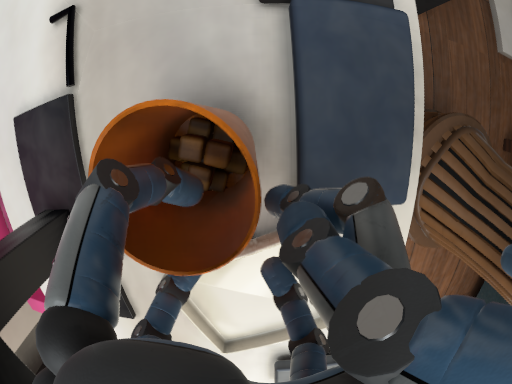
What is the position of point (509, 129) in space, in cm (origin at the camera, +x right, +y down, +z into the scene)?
(166.3, -41.0, 88.8)

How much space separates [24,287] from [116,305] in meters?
0.257

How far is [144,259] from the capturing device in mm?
133

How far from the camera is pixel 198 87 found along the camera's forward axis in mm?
225

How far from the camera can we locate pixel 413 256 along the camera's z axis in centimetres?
118.1

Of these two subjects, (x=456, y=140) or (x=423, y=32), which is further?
(x=423, y=32)

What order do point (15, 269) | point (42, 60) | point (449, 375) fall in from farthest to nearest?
point (42, 60)
point (15, 269)
point (449, 375)

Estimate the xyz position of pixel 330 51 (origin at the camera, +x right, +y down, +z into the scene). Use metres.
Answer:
(0.068, -0.128, 0.185)

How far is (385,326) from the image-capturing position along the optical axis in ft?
0.098

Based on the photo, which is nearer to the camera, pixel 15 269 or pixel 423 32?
pixel 15 269

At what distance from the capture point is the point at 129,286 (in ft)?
1.046

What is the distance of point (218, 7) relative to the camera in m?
0.195

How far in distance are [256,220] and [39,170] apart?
338 mm

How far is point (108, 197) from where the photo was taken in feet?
0.236

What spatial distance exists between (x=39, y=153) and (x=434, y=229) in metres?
1.083

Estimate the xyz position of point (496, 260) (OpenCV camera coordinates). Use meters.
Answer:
(0.728, 0.207, 0.438)

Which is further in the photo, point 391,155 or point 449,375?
point 391,155

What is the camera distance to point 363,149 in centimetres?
21.6

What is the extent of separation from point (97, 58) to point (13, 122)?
20.5 cm

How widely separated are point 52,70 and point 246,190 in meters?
0.311

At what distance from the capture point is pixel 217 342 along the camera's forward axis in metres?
0.329

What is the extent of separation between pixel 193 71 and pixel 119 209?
19.6cm

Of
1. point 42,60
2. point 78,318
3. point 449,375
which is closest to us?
point 449,375
